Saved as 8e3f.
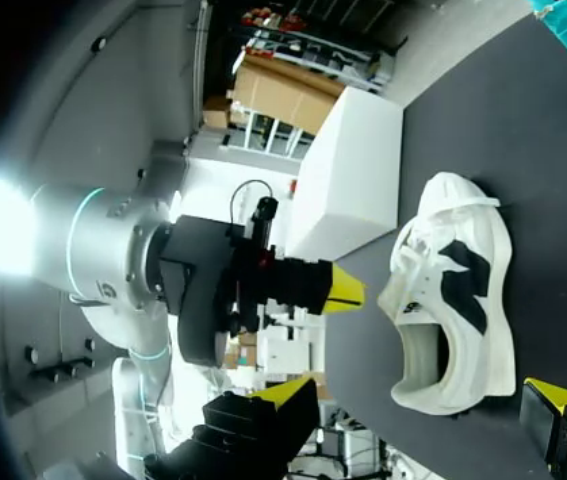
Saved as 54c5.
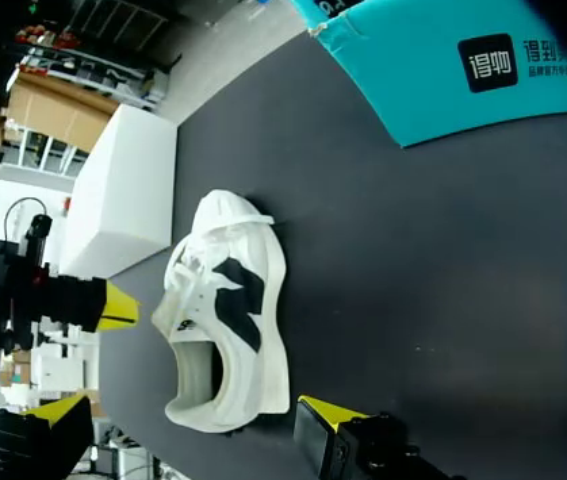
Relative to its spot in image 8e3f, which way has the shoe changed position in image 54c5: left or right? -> left
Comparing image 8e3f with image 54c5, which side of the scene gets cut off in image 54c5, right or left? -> left
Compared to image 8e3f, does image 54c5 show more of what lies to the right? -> yes
